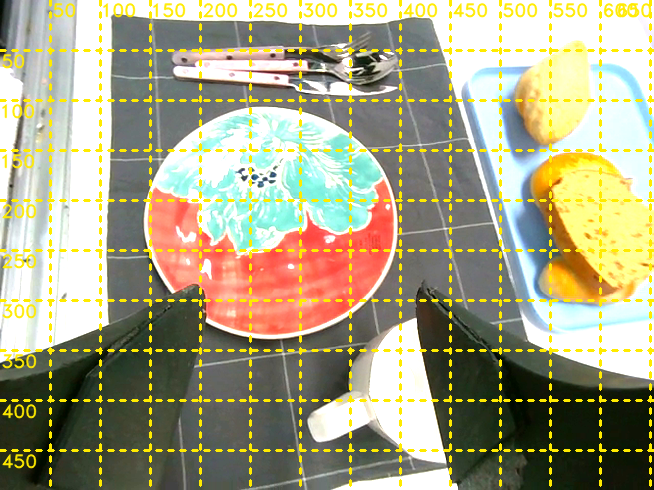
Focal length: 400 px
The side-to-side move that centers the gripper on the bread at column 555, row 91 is 23.5 centimeters right.
